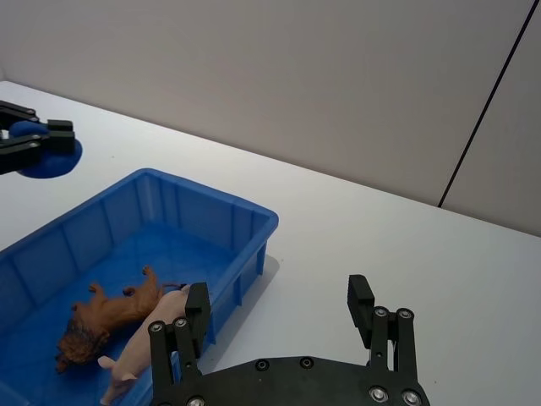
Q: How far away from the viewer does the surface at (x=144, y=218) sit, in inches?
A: Its depth is about 15.9 inches.
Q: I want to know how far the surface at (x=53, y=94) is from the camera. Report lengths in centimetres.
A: Depth: 73.9 centimetres.
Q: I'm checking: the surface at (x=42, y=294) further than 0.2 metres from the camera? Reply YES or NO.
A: YES.
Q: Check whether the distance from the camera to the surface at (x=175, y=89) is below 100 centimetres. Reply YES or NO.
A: YES.
